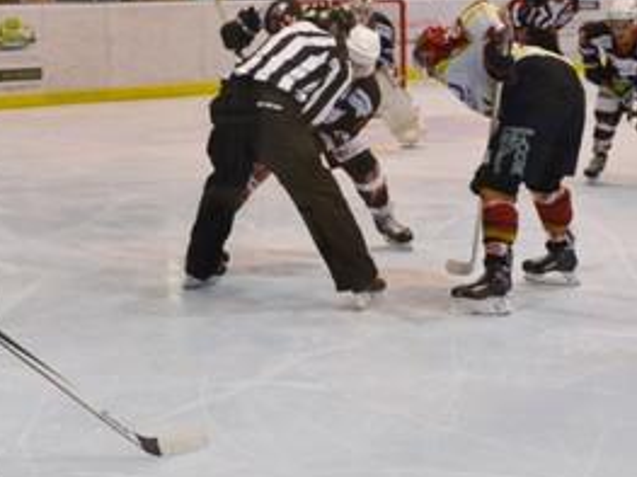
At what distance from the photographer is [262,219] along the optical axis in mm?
8099

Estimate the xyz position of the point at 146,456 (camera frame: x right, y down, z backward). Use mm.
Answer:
(-421, 533, -4194)

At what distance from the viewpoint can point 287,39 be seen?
20.3ft

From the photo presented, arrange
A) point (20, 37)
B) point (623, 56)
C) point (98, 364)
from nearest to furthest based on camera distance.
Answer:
point (98, 364), point (623, 56), point (20, 37)

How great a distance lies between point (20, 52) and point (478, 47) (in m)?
8.29

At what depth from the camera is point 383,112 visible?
10.9 m

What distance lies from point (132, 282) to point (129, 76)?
851 centimetres

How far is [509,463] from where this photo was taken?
420 cm

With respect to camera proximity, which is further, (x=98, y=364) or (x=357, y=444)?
(x=98, y=364)

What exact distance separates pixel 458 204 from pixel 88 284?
2746 mm

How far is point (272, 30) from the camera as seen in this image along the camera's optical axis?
6969mm

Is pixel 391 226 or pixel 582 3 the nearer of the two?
pixel 391 226

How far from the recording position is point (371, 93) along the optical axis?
269 inches

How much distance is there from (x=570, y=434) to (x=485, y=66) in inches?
77.0

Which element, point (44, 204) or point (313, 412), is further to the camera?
point (44, 204)

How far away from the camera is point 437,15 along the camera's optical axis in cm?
1756

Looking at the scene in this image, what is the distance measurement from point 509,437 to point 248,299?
78.3 inches

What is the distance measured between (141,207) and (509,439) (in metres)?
4.30

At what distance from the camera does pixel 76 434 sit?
4353 millimetres

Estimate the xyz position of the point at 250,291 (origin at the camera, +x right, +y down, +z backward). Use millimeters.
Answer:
(-254, 199, -6406)

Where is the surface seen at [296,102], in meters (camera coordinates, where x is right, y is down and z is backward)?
(-0.08, -0.48, -6.11)

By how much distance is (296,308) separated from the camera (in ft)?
20.0

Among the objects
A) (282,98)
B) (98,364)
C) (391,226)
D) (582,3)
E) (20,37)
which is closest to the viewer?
(98,364)
